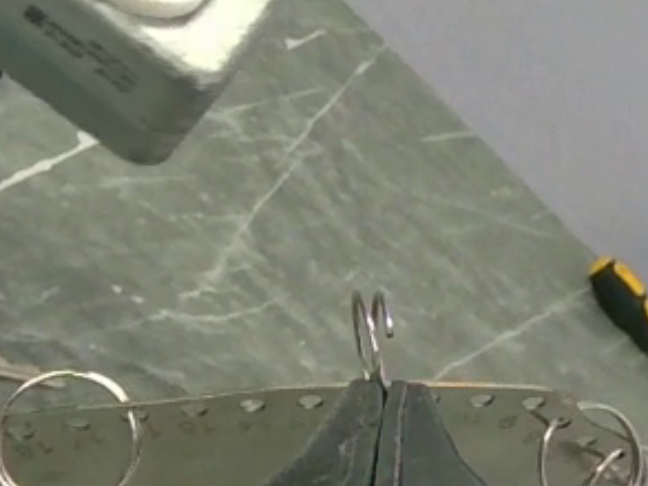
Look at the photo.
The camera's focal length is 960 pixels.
is the point at [509, 91] nearer to camera compared to the point at [102, 32]
(Y/N)
=> N.
Estimate how far from the lens the point at [208, 129] is.
=> 21.9 inches.
The point at [554, 122] and the point at [153, 255]: which is further from the camera?
=> The point at [554, 122].
What's the camera depth reading for the point at [578, 323]?
=> 25.1 inches.
So how far away from us is the point at [622, 93] in this picture?
=> 25.7 inches.
